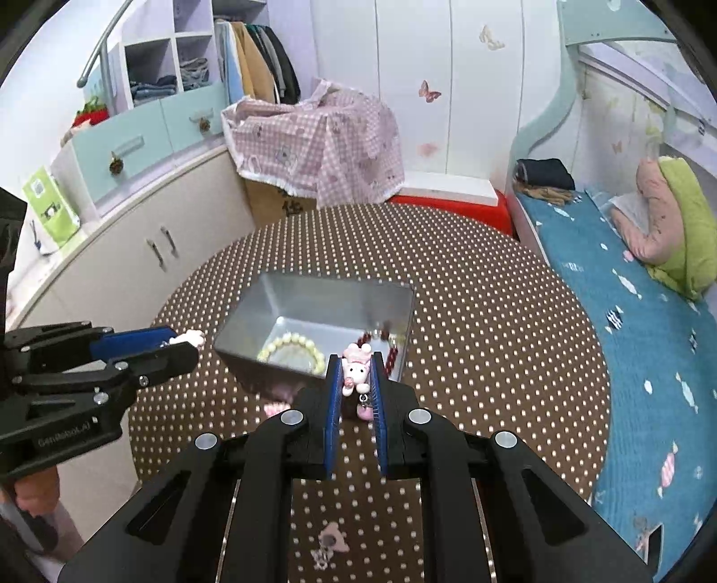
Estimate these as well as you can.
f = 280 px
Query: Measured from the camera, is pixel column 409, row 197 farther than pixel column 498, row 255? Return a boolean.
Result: true
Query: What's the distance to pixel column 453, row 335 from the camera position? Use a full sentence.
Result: From where the picture was taken, pixel column 453, row 335 is about 10.5 inches away.
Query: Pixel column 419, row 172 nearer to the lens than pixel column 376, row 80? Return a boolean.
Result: false
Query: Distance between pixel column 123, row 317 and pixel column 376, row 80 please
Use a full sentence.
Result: distance from pixel column 123, row 317 to pixel column 376, row 80 is roughly 64.4 inches
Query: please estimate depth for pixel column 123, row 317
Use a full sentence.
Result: Pixel column 123, row 317 has a depth from the camera of 24.6 inches.
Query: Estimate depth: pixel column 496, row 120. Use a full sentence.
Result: Pixel column 496, row 120 lies at roughly 46.1 inches from the camera.
